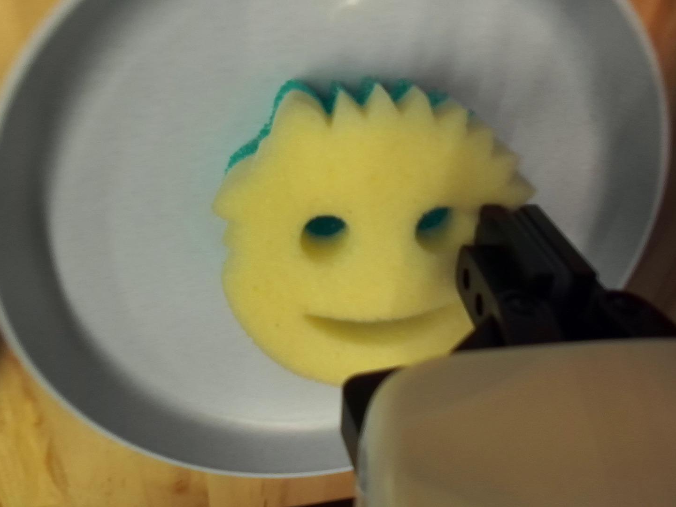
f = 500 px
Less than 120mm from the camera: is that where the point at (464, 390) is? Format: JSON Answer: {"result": true}
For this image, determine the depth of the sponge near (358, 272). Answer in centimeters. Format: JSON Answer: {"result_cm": 15.8}
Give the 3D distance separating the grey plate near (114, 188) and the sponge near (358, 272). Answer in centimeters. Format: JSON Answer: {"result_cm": 8.9}
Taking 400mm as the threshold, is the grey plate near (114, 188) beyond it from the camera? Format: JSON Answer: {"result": false}
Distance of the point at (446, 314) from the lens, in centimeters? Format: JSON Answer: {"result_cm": 17.4}
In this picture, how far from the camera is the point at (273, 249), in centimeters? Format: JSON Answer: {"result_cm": 15.0}
